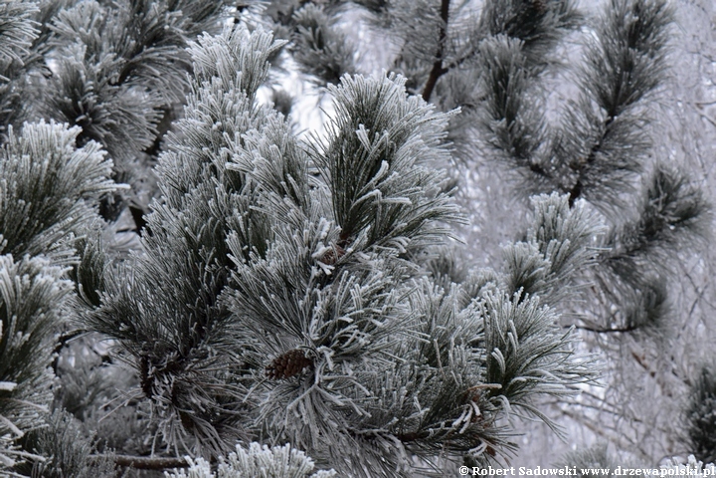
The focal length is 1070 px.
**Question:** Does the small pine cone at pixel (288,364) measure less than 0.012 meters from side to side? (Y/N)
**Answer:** N

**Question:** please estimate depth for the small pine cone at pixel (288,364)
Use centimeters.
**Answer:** 116.6 centimeters

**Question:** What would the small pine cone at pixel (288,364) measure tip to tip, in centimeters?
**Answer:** 5.0 centimeters

